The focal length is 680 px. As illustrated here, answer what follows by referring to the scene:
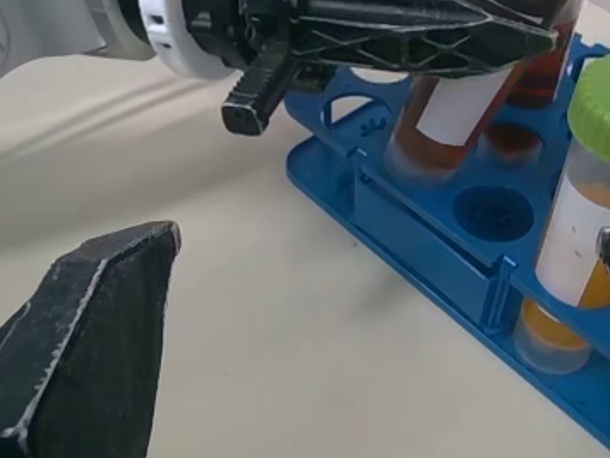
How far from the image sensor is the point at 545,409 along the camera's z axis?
234 mm

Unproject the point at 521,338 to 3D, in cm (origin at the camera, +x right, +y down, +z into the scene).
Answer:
(7.6, 3.8, 23.7)

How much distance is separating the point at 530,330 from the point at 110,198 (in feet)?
0.594

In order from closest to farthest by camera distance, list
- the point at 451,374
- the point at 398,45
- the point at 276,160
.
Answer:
1. the point at 398,45
2. the point at 451,374
3. the point at 276,160

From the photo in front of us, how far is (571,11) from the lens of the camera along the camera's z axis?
0.750 feet

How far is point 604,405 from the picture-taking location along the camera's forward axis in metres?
0.228

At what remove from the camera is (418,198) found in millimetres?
240

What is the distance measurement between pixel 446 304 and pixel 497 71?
0.097 meters

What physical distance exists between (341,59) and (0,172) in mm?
186

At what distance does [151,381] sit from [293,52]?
136mm

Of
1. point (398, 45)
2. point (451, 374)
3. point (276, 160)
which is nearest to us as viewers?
point (398, 45)

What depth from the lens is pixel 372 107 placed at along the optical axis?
0.278m

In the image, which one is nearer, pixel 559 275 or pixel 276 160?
pixel 559 275

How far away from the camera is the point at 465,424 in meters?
0.230

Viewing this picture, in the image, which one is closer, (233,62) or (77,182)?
(233,62)

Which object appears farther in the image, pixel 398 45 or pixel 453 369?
pixel 453 369

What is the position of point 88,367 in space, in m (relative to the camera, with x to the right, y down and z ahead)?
(-0.021, 0.014, 0.070)

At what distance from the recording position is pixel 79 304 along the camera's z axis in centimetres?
7.1

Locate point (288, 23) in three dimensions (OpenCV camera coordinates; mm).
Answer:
(-5, -61, 197)

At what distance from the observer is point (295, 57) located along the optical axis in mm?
204

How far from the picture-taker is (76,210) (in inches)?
11.58

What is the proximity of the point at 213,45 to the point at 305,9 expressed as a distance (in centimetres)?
3.6

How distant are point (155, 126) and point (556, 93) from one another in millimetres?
184
